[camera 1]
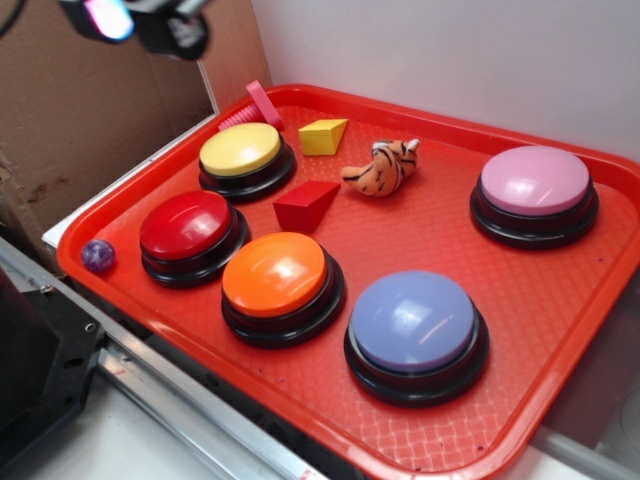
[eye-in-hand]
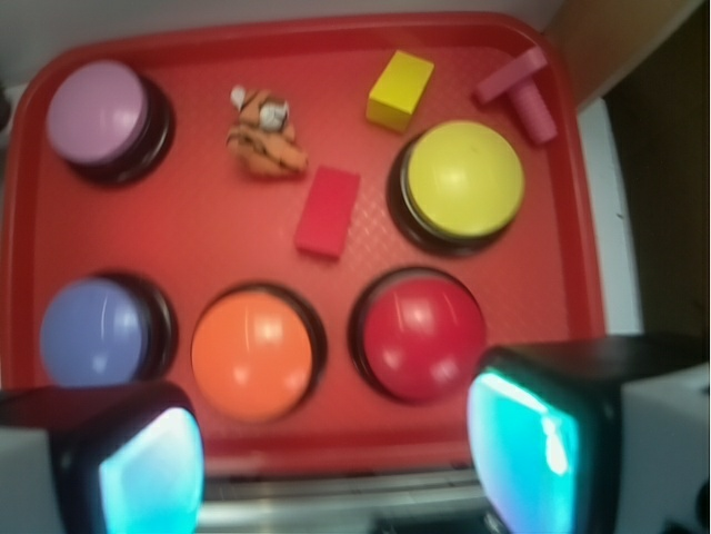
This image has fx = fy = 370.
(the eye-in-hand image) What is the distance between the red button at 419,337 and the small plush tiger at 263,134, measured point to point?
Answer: 15.5 cm.
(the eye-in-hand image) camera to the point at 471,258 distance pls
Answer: 24.7 cm.
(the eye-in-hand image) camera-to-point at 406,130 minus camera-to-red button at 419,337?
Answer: 4.4 cm.
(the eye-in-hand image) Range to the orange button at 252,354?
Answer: 21.2 cm.
